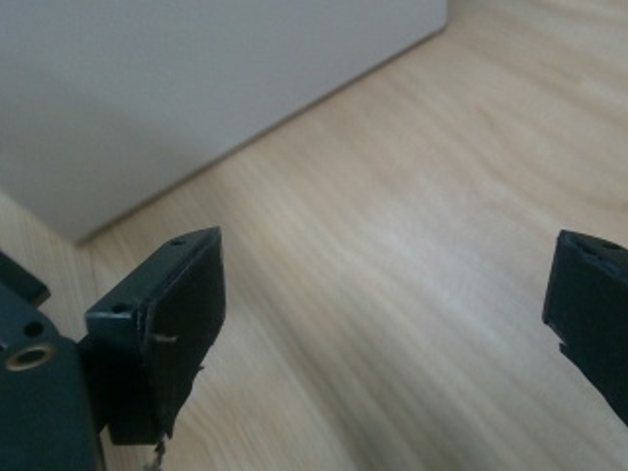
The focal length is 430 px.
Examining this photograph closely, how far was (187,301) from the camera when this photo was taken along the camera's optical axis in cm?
8.2

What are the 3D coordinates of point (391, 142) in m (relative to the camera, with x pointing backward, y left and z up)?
(-0.243, -0.045, 0.054)

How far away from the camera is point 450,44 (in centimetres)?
28.3

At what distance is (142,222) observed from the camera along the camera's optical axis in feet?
0.805

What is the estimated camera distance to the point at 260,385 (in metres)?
0.181

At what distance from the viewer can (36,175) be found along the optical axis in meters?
0.208

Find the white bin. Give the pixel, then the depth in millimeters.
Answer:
[171, 89], 217 millimeters

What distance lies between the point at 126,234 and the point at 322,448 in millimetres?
157

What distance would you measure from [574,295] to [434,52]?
240mm

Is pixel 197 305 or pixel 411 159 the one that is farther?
pixel 411 159

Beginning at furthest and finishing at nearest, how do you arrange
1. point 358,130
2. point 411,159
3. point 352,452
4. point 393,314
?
point 358,130 → point 411,159 → point 393,314 → point 352,452

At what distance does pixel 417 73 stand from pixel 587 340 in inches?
9.03

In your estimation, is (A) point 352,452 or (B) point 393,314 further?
(B) point 393,314

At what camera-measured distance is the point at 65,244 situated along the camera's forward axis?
0.809 feet

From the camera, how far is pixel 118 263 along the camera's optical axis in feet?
0.762

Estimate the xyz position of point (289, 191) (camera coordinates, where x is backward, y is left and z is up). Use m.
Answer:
(-0.238, 0.013, 0.024)

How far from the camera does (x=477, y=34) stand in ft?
0.927

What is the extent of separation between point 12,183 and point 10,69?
0.178 feet
